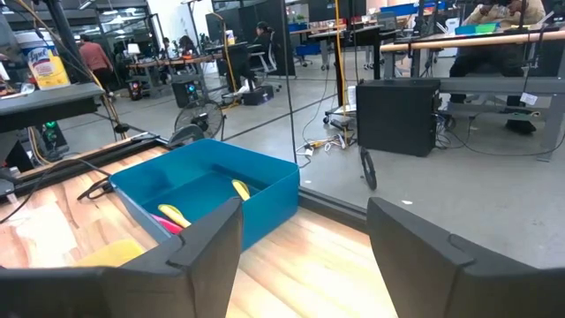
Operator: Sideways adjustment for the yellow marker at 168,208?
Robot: Something like 179 mm left.
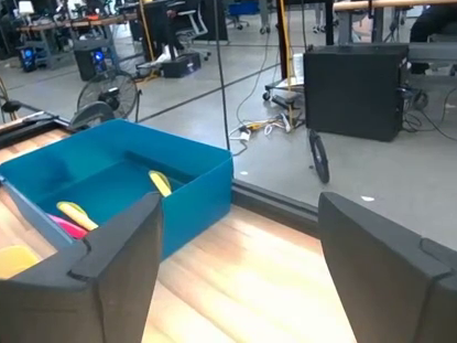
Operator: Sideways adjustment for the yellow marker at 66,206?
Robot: Something like 184 mm left.
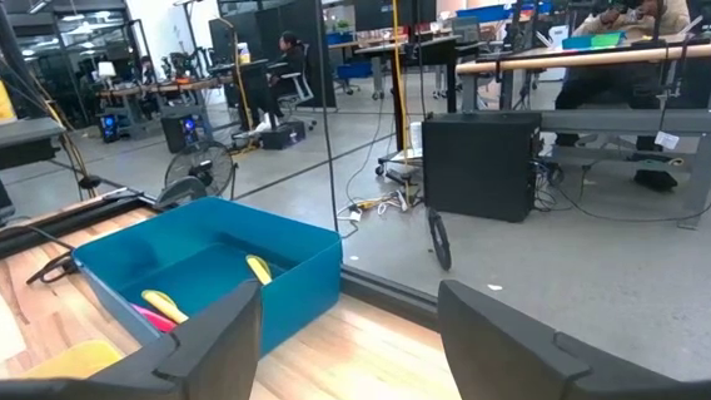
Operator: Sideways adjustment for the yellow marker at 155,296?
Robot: Something like 171 mm left.
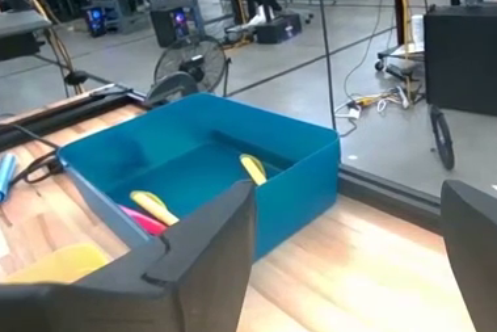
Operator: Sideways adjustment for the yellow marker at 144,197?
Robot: Something like 179 mm left.
